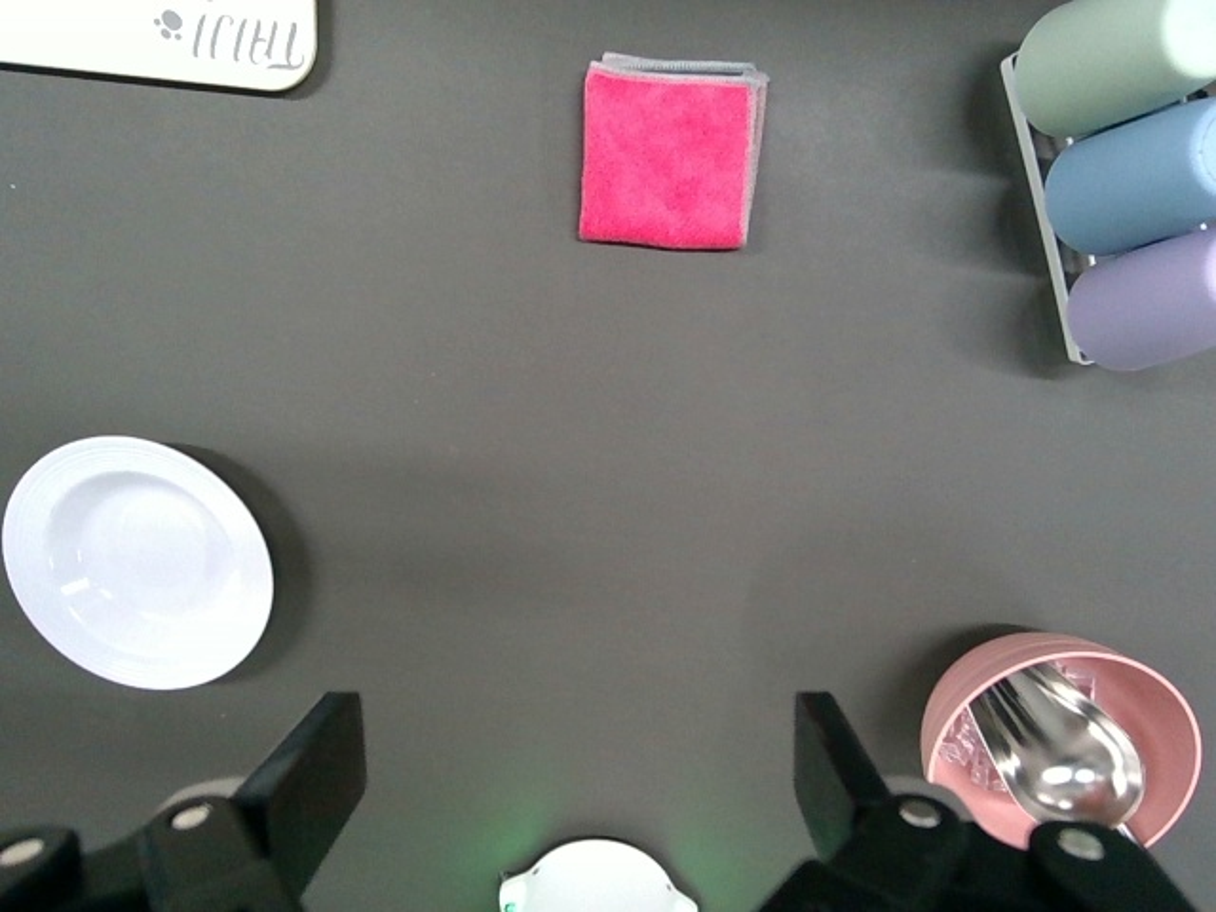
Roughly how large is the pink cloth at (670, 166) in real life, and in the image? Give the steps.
Actual size ≈ 12.4 cm
Opposite edges: (665, 248), (677, 62)
Size in the image = √((677 - 665)² + (248 - 62)²) = 186 px
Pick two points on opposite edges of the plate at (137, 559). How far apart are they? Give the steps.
Actual size ≈ 22.2 cm
Opposite edges: (20, 484), (255, 641)
Size in the image = √((255 - 20)² + (641 - 484)²) = 283 px
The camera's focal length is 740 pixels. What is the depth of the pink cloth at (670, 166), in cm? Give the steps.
Distance from the camera = focal length × actual size / size in the image = 740 × 12.4 / 186 = 49.3 cm
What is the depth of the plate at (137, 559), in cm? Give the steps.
Distance from the camera = focal length × actual size / size in the image = 740 × 22.2 / 283 = 58.0 cm
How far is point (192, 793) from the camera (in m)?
0.690
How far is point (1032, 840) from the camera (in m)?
0.100
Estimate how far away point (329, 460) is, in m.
0.598
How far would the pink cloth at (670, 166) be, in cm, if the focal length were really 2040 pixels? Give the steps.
Distance from the camera = focal length × actual size / size in the image = 2040 × 12.4 / 186 = 136.0 cm
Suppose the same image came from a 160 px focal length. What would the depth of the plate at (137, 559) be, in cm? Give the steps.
Distance from the camera = focal length × actual size / size in the image = 160 × 22.2 / 283 = 12.6 cm
